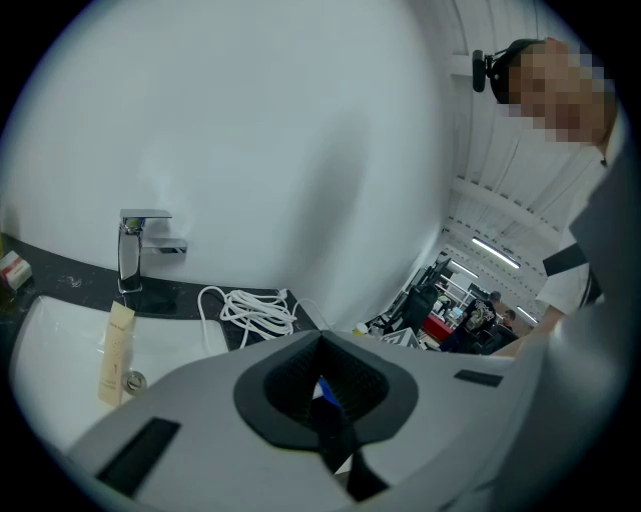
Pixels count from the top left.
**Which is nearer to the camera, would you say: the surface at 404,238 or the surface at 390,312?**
The surface at 404,238, by the look of it.

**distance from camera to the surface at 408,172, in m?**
Depth: 1.09 m.

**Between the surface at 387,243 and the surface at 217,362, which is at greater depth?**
My answer is the surface at 387,243.

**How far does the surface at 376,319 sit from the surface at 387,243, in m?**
approx 2.95 m

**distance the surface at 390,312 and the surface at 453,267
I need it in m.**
About 3.67 m apart.

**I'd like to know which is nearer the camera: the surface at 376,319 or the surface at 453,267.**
The surface at 376,319.

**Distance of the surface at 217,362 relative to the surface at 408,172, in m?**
About 1.51 m, straight-line.

